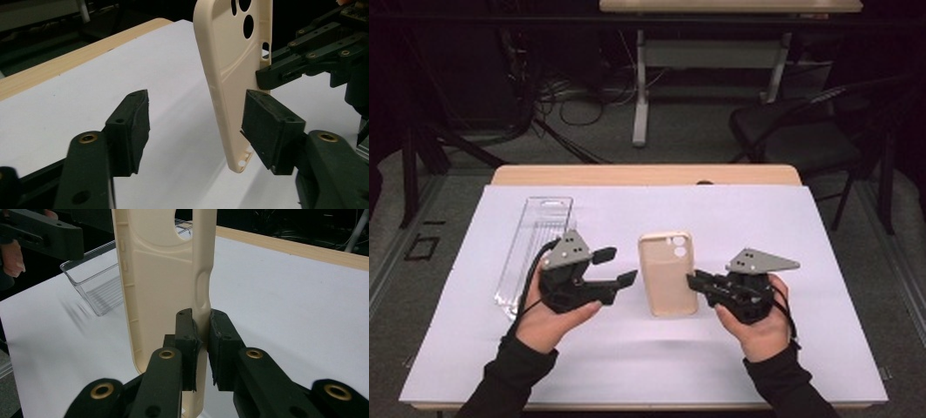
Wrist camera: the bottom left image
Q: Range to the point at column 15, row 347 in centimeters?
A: 31 centimeters
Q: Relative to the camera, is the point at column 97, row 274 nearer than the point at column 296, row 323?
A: No
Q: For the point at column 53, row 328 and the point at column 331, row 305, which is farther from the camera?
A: The point at column 53, row 328
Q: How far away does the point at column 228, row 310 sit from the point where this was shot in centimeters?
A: 30 centimeters
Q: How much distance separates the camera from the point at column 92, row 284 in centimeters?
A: 30 centimeters
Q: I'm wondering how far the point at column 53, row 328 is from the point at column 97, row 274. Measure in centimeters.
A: 13 centimeters
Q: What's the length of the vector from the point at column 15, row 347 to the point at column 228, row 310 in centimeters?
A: 35 centimeters
